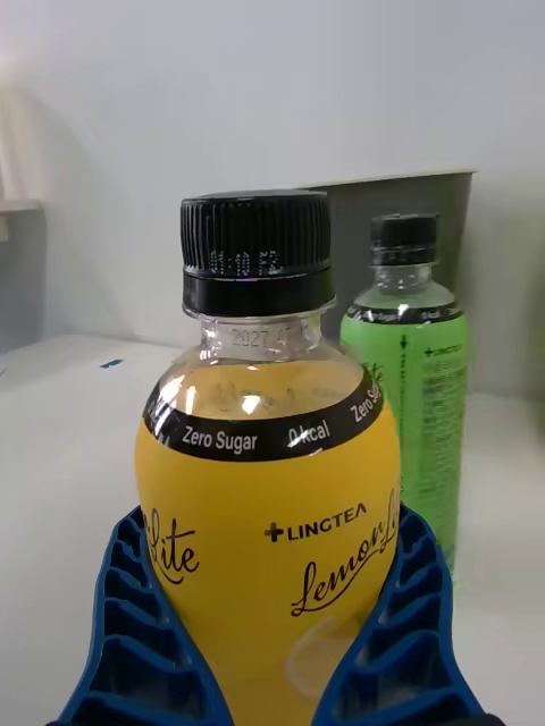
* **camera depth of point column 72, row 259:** 81 cm
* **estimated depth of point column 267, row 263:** 9 cm
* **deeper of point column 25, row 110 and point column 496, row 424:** point column 25, row 110
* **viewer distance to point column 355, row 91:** 46 cm
